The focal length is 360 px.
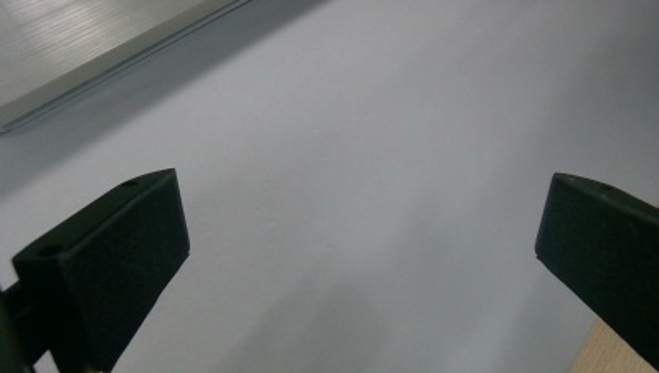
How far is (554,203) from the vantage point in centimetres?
8.1

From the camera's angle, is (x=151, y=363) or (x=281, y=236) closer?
(x=151, y=363)

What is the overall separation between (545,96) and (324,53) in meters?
0.133

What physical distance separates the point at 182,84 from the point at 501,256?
192 mm

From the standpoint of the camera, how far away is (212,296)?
0.463 feet

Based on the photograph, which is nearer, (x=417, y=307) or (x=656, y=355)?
(x=656, y=355)

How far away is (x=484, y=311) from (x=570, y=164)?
0.306ft

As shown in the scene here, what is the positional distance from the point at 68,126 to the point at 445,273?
206 mm

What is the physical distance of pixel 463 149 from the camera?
181 millimetres

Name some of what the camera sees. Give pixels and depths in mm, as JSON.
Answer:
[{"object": "metal rail", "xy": [93, 50], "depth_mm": 207}]

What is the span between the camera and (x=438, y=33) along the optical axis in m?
0.236

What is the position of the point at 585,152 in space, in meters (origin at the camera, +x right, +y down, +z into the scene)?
(0.131, -0.017, 0.179)

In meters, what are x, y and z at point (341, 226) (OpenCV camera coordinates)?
(0.005, 0.018, 0.158)

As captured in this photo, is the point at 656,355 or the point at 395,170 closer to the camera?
the point at 656,355

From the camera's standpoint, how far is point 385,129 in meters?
0.189

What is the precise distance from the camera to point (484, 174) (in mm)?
172

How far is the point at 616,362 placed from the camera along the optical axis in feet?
0.407

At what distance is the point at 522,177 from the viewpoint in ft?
0.560
